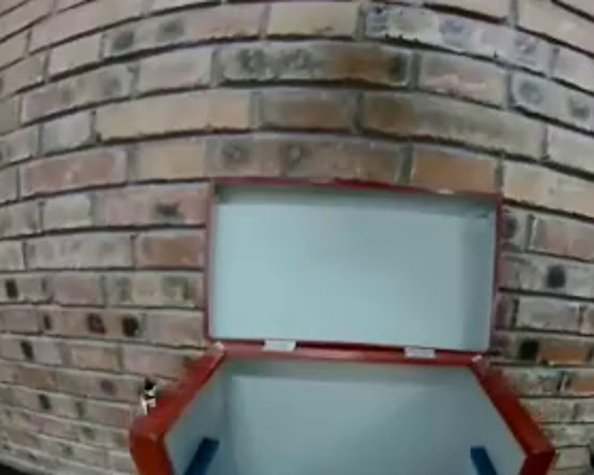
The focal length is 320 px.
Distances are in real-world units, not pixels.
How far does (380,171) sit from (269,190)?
13.8 cm

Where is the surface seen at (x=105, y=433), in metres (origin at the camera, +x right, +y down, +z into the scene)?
(-0.399, 0.347, 0.532)

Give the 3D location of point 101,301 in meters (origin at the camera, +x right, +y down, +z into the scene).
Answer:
(-0.314, 0.083, 0.493)

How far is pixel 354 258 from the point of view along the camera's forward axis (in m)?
0.391

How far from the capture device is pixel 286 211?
1.375 feet

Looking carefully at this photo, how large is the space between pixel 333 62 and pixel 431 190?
0.653 ft

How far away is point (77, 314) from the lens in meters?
0.505

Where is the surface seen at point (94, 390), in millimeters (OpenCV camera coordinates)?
(-385, 249, 520)

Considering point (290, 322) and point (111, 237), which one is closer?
point (290, 322)

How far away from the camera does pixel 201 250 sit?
0.452 metres

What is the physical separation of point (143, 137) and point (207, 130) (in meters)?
0.094

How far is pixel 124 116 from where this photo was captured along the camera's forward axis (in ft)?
1.501

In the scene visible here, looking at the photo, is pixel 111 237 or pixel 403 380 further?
pixel 111 237

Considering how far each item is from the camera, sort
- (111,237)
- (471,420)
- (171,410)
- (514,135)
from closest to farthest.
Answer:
(171,410) < (471,420) < (514,135) < (111,237)

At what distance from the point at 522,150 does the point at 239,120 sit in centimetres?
35.9

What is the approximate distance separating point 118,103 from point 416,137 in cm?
40.3

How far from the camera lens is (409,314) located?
1.194 feet

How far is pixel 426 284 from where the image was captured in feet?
1.211

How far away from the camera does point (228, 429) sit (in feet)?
1.284

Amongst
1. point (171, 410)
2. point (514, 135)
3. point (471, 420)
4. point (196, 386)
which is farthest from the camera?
point (514, 135)

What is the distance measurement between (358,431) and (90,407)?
1.694 ft

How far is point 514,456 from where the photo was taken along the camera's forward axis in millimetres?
181

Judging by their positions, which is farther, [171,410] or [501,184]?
[501,184]
